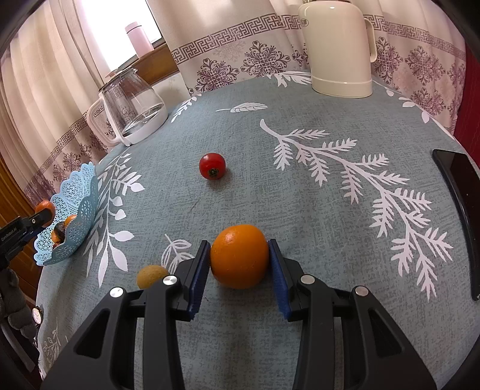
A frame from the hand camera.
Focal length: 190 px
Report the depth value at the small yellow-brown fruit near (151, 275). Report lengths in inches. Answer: 4.7
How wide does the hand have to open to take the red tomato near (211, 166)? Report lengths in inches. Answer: 1.1
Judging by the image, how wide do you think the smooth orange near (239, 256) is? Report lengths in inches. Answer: 1.4
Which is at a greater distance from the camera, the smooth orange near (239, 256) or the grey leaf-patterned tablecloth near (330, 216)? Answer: grey leaf-patterned tablecloth
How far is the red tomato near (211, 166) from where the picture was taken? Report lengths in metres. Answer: 0.185
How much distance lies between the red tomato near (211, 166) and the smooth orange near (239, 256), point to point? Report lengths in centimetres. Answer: 11.1
